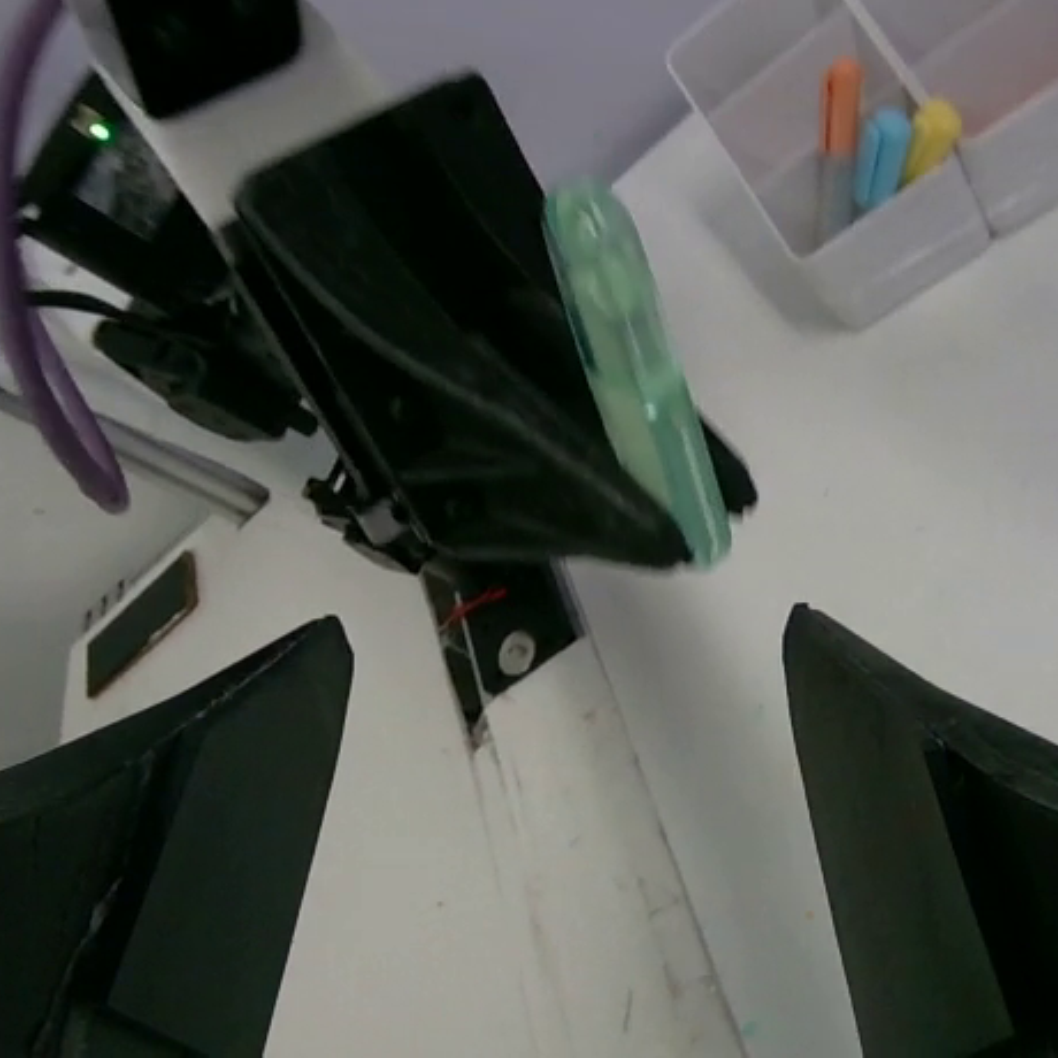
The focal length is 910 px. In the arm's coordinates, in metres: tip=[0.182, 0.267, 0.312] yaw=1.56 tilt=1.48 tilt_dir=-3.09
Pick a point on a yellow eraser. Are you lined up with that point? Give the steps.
Yellow eraser: at (939, 125)
Where the gripper would land if lowered straight down: (1046, 904)
Gap right in the image ≈ 0.065 m, after correcting for the viewing angle (in raw pixels, the point is left of the landing spot)
Gap up in the image ≈ 0.324 m
Image right, in the arm's axes = (cos(yaw), sin(yaw)) = (cos(1.56), sin(1.56)) = (0.011, 1.000)
Image up, in the arm's axes = (-sin(yaw), cos(yaw)) = (-1.000, 0.011)
Move = gap right × image right + gap up × image up = 0.065 × (0.011, 1.000) + 0.324 × (-1.000, 0.011) = (-0.323, 0.069) m
Target = tip + move = (0.182, 0.267) + (-0.323, 0.069) = (-0.141, 0.336) m
Length of the move = √((-0.323)² + 0.069²) = 0.330 m
Lined up (within 0.02 m)? 0.330 ≥ 0.02, so no
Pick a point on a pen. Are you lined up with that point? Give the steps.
Pen: at (847, 79)
Where the gripper would land if lowered straight down: (1046, 904)
Gap right in the image ≈ 0.035 m, after correcting for the viewing angle (in raw pixels, the point is left of the landing spot)
Gap up in the image ≈ 0.351 m
Image right, in the arm's axes = (cos(yaw), sin(yaw)) = (cos(1.56), sin(1.56)) = (0.011, 1.000)
Image up, in the arm's axes = (-sin(yaw), cos(yaw)) = (-1.000, 0.011)
Move = gap right × image right + gap up × image up = 0.035 × (0.011, 1.000) + 0.351 × (-1.000, 0.011) = (-0.351, 0.039) m
Target = tip + move = (0.182, 0.267) + (-0.351, 0.039) = (-0.169, 0.306) m
Length of the move = √((-0.351)² + 0.039²) = 0.353 m
Lined up (within 0.02 m)? 0.353 ≥ 0.02, so no
